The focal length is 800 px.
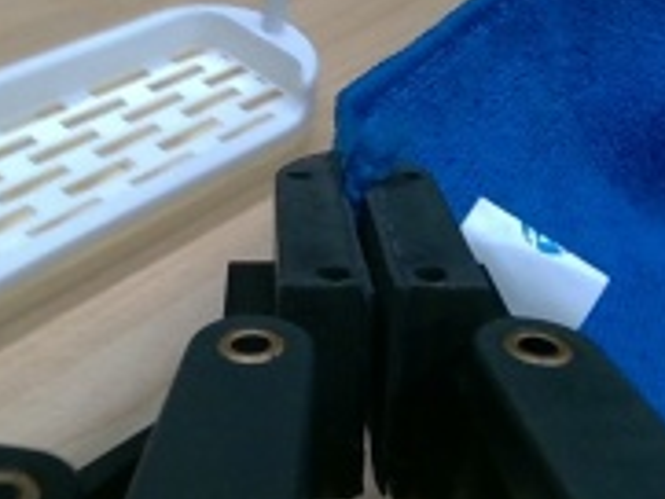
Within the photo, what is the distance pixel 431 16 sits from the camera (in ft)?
1.088

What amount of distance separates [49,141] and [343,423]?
17.4 cm

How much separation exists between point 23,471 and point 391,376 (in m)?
0.037

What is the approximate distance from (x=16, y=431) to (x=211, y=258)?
68mm

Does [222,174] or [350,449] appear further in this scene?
[222,174]

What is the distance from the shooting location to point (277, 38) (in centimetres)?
25.5

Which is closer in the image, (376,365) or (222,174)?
(376,365)

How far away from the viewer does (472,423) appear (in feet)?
0.252

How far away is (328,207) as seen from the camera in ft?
0.313

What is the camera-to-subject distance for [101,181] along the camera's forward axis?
218mm

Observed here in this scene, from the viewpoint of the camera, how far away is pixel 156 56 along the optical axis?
0.260 m

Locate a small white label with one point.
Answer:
(534, 262)

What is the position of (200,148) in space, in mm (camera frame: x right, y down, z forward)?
(-39, -30, 233)

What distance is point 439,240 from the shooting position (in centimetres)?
8.7

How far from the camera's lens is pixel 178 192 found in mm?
217

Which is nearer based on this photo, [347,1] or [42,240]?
[42,240]

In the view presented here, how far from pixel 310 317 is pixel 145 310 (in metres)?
0.134

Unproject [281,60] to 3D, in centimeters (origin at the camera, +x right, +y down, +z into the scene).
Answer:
(-1.7, -6.1, 25.3)
